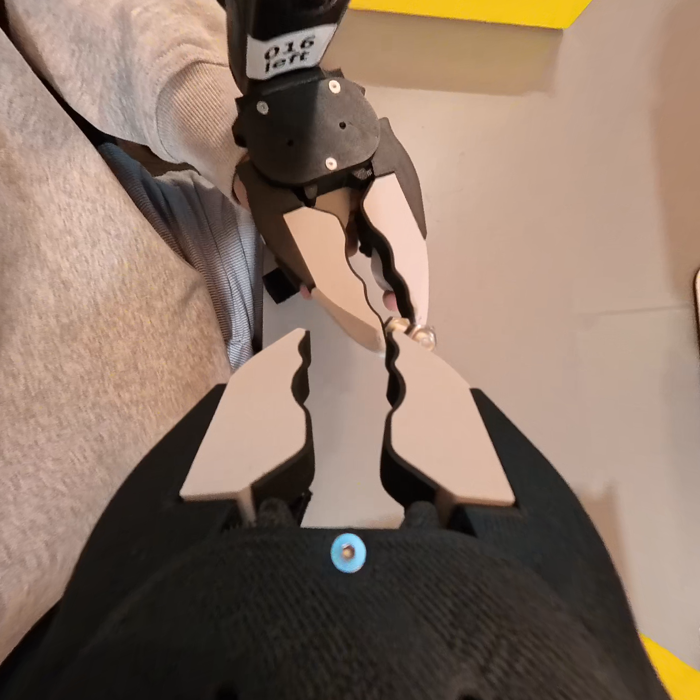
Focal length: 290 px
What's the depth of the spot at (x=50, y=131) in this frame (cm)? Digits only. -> 20.4
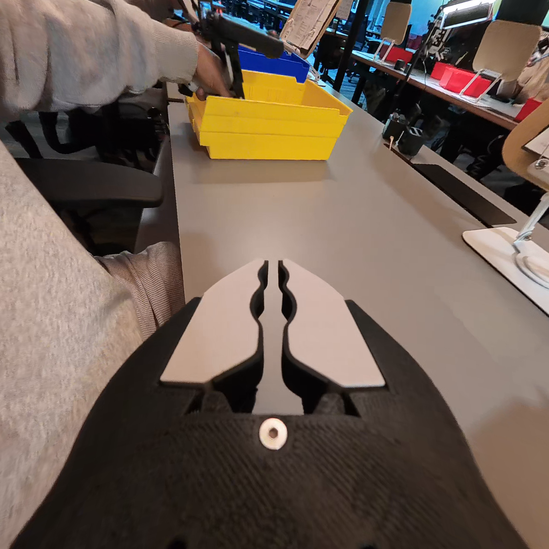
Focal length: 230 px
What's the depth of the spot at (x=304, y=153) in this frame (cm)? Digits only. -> 49.4
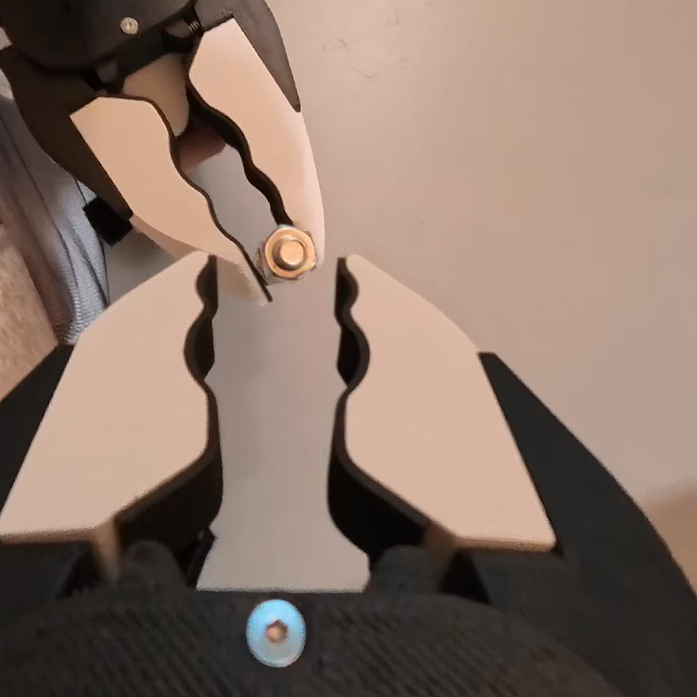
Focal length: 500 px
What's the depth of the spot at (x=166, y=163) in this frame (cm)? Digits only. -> 15.9
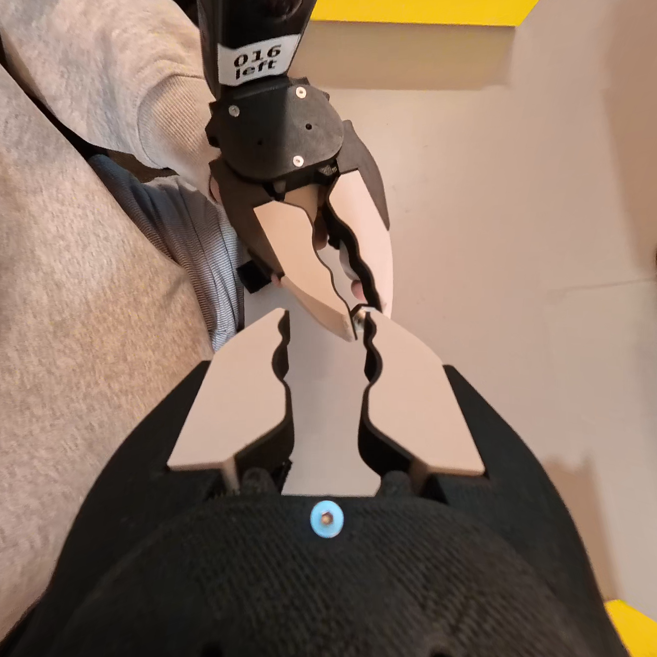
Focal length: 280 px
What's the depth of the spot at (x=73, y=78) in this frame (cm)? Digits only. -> 20.0
